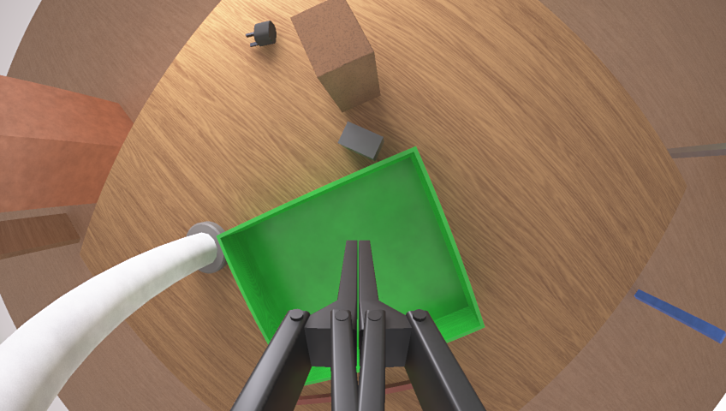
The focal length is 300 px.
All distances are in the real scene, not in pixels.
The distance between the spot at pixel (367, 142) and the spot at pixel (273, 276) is 265 mm.
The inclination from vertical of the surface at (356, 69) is 0°.
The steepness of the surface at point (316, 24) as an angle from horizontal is 0°.
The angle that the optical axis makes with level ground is 83°.
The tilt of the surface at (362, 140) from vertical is 90°.
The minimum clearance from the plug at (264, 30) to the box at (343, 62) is 95 mm.
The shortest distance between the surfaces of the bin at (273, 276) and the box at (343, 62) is 99 mm.
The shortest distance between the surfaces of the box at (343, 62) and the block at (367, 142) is 29 mm.
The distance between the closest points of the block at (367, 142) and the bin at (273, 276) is 9 mm.
